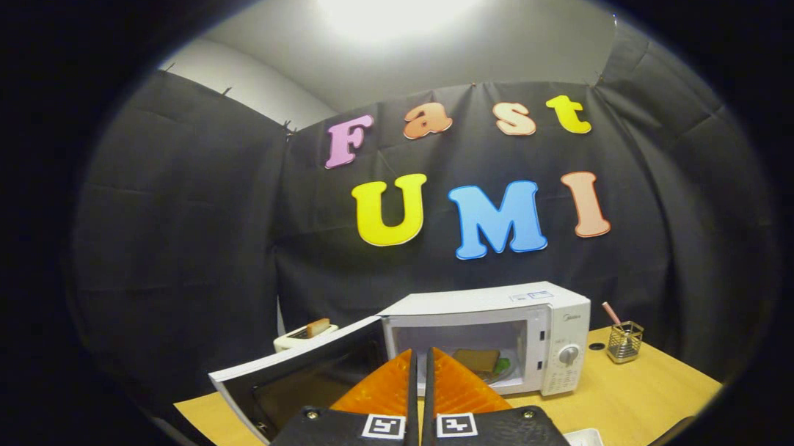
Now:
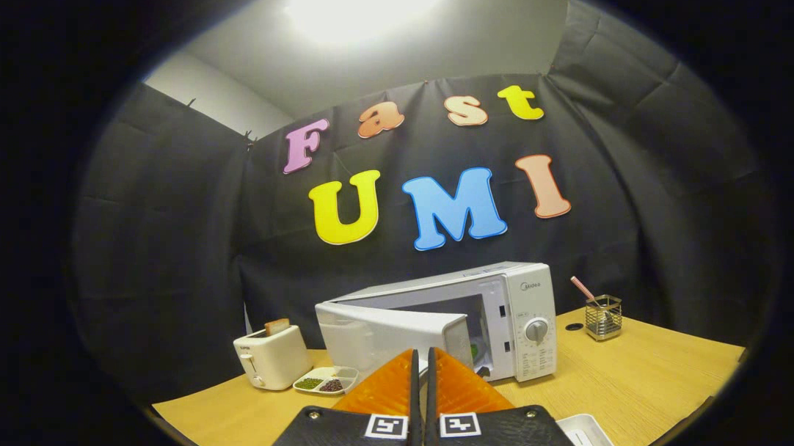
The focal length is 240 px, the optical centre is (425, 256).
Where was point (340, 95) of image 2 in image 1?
[385, 91]
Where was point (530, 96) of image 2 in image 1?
[578, 108]
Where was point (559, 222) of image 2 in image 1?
[597, 242]
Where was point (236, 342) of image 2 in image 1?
[276, 342]
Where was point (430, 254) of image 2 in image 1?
[471, 263]
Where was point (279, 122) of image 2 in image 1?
[320, 114]
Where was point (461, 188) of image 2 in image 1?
[507, 200]
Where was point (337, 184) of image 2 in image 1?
[382, 185]
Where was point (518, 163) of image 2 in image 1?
[563, 179]
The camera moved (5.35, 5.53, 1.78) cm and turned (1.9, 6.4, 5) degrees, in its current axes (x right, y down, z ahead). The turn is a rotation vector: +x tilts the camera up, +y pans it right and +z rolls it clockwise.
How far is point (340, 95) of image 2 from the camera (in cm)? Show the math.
Match in image 1: (385, 91)
Lens distortion: too large to triangulate
Estimated depth ~ 178.2 cm
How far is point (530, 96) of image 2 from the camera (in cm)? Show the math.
Match in image 1: (578, 108)
Lens distortion: too large to triangulate
Estimated depth ~ 81.4 cm
